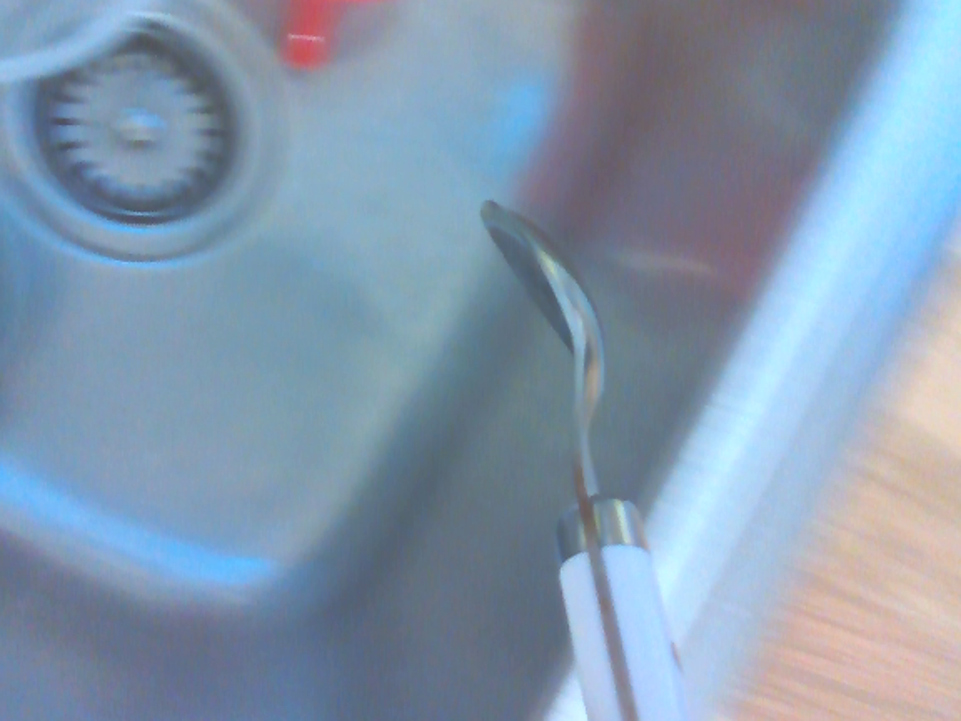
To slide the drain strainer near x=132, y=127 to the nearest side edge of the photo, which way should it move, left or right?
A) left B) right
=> A) left
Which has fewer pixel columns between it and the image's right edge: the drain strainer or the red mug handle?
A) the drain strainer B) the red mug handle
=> B) the red mug handle
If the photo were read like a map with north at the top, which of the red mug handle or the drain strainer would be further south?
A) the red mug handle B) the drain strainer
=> B) the drain strainer
